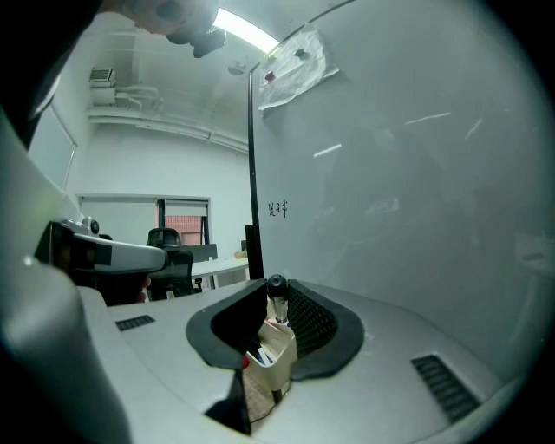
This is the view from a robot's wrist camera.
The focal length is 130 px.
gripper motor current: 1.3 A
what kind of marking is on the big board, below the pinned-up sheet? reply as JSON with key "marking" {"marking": "handwritten characters"}
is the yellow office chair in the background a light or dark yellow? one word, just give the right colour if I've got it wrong Black
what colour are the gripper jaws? The gripper jaws are black.
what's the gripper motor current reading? The gripper motor current is 1.3 A.
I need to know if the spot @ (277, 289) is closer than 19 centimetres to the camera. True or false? True
